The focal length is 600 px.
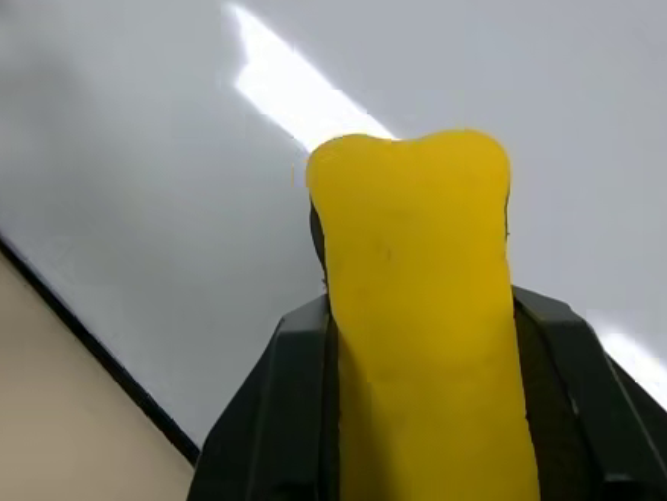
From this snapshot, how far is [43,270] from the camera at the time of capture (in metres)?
0.19

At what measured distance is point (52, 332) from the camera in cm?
18.6

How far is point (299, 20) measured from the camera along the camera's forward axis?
0.626 feet

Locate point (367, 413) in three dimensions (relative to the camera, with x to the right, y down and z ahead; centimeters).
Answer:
(0.5, 2.3, 8.3)

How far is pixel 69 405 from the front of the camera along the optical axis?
179 mm

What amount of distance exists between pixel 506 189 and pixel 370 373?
3.8 cm

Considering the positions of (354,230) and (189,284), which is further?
(189,284)

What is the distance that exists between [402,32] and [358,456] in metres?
0.14

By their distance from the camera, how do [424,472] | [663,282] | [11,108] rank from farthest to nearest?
[11,108], [663,282], [424,472]

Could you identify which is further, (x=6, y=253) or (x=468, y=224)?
(x=6, y=253)

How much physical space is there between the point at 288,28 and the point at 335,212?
116mm

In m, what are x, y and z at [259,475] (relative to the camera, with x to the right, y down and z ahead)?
(-0.008, 0.024, 0.063)

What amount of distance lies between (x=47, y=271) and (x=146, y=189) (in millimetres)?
41

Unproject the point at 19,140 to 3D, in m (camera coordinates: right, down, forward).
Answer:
(-0.104, -0.036, 0.202)

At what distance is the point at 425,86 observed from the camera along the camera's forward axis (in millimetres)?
179

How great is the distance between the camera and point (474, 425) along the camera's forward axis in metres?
0.08

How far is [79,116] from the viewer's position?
0.655 ft

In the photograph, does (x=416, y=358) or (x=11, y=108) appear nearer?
(x=416, y=358)

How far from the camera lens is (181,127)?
0.19m

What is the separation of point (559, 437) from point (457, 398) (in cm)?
1.6

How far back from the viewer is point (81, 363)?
0.600ft

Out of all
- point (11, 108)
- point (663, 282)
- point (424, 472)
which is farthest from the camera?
point (11, 108)

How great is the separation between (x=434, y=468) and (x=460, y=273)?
2.8 centimetres
